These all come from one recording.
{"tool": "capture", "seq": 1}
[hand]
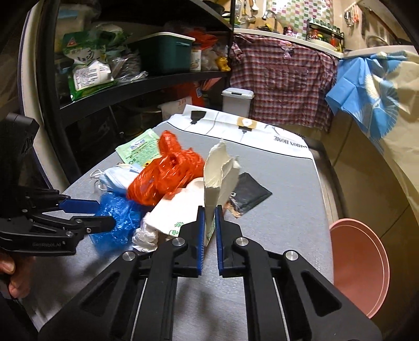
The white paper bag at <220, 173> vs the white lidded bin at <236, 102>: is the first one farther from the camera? no
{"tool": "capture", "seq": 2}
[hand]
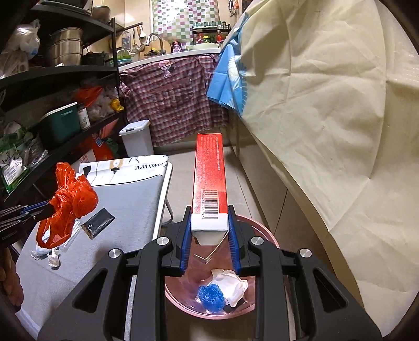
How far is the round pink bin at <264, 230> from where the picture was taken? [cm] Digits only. 32.6
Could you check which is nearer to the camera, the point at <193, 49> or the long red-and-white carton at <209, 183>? long red-and-white carton at <209, 183>
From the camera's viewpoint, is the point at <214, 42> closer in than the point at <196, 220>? no
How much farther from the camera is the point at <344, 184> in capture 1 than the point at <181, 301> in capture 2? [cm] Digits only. 36.2
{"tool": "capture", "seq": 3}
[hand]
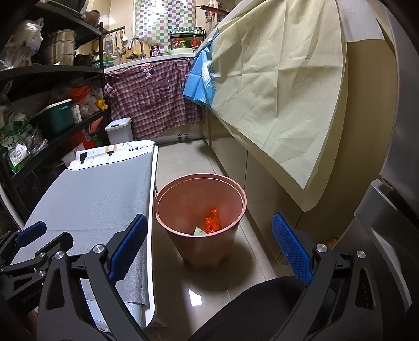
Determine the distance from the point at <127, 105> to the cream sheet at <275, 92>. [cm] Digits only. 131.3
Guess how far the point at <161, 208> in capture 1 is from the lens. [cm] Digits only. 18.8
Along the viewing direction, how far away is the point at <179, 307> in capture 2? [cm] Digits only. 19.3
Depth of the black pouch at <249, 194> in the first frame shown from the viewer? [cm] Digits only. 26.8
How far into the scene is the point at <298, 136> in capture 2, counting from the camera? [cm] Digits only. 21.0
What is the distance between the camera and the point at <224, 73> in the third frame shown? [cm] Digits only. 47.6
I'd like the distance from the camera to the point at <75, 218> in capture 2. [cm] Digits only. 16.5
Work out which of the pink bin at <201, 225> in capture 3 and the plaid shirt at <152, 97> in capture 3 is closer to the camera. pink bin
